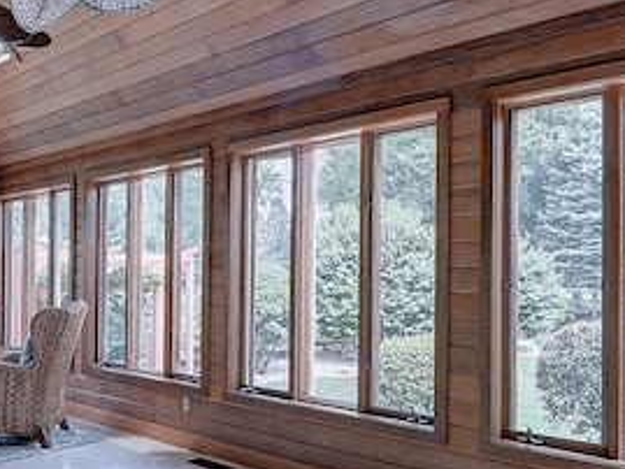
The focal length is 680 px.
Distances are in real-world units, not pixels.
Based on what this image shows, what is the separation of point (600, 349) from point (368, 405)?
1.41 metres

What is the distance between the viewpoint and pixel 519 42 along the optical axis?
3.56 m

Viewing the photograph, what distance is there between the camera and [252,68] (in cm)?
449

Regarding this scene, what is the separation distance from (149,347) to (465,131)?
11.1ft

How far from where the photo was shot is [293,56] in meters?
4.27

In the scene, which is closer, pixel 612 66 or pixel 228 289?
pixel 612 66

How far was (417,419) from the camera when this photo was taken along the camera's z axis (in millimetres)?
3947

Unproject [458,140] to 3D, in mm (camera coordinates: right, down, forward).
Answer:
(772, -499, 3783)

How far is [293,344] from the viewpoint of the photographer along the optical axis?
15.1 ft

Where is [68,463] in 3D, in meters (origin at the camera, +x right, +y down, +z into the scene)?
(-1.76, 1.65, 4.63)

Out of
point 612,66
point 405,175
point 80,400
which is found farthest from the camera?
point 80,400

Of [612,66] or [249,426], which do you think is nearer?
[612,66]

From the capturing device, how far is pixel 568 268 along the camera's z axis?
3484 millimetres

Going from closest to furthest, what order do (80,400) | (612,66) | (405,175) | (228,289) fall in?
(612,66)
(405,175)
(228,289)
(80,400)

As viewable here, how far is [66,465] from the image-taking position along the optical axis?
457 centimetres

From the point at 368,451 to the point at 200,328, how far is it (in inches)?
69.1

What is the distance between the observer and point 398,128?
4.16 metres

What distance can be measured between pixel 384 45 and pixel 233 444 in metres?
2.90

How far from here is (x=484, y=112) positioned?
145 inches

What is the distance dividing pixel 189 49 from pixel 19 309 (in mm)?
4097

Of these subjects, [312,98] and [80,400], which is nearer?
[312,98]

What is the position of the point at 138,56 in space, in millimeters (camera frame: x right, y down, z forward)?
(-1258, -1259, 4801)

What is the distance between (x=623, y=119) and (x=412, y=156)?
45.5 inches
